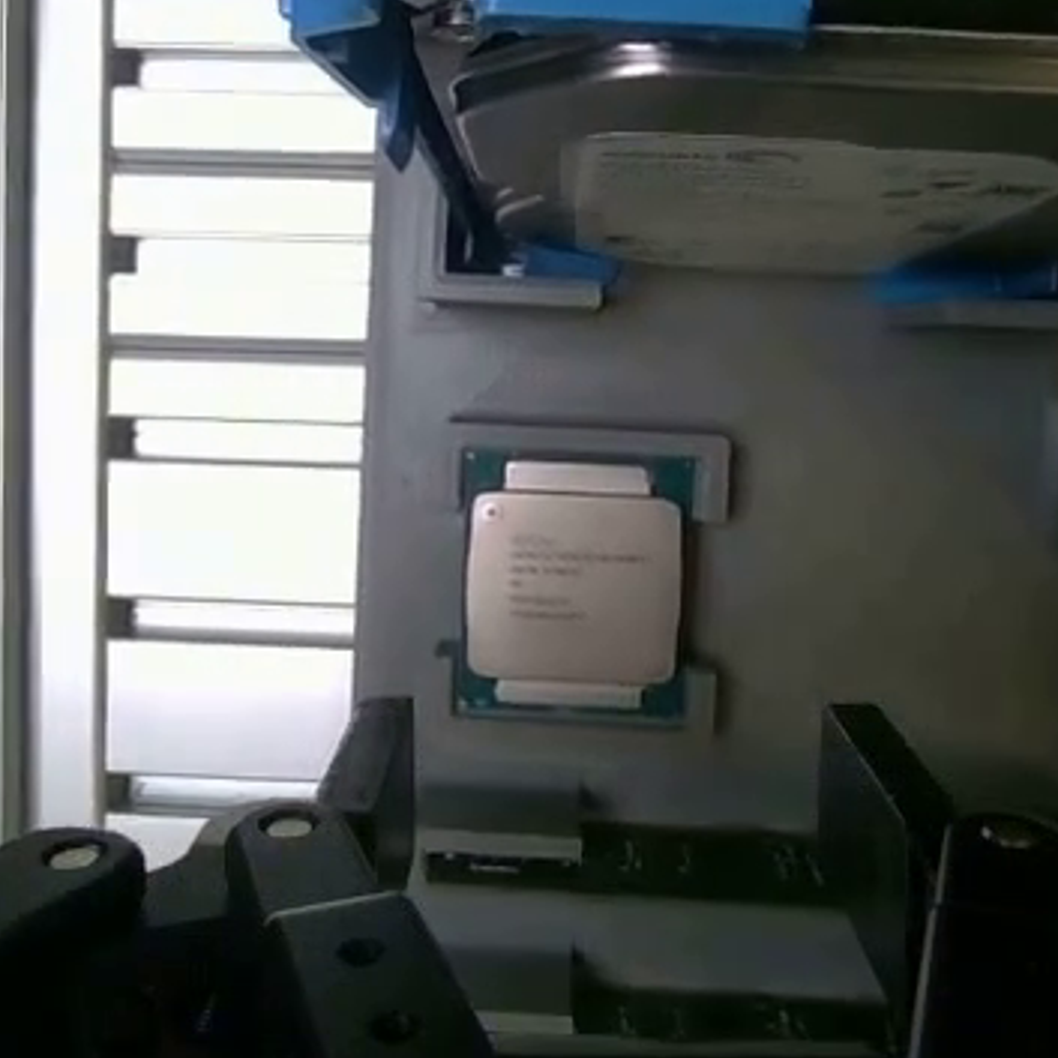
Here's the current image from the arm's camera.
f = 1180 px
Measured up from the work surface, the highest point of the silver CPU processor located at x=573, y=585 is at 1.8 centimetres.
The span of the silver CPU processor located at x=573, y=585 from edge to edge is 4.3 centimetres.
